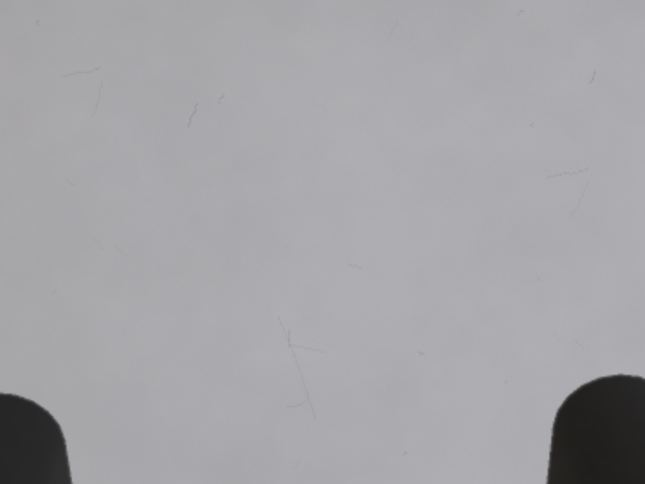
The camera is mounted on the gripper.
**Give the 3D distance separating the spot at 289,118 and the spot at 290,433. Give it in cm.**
Roughly 11.4 cm in a straight line.

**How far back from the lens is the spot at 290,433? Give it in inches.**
About 13.8 in from the camera.

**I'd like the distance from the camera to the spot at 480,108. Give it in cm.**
I'd estimate 30.7 cm.

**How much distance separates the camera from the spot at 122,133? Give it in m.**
It's about 0.316 m away.

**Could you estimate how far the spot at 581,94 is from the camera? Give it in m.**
That's 0.304 m.

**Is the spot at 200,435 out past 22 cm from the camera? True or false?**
true

